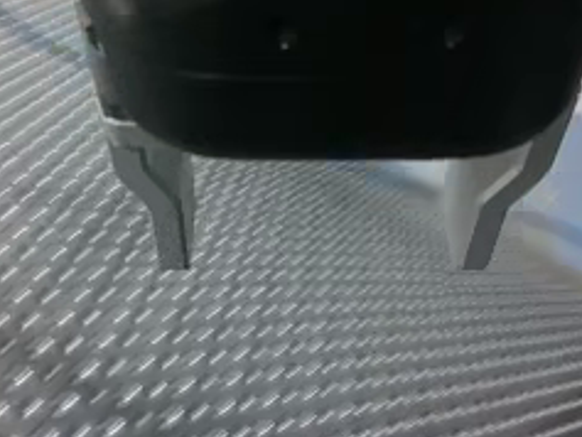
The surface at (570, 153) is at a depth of 1097 mm.
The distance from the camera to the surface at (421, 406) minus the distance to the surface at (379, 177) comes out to -274 mm.
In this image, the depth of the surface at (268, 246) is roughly 467 mm.
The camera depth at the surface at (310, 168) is 613 mm.
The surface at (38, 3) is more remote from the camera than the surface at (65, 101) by 112 mm.
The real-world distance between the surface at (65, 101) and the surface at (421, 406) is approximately 289 mm.
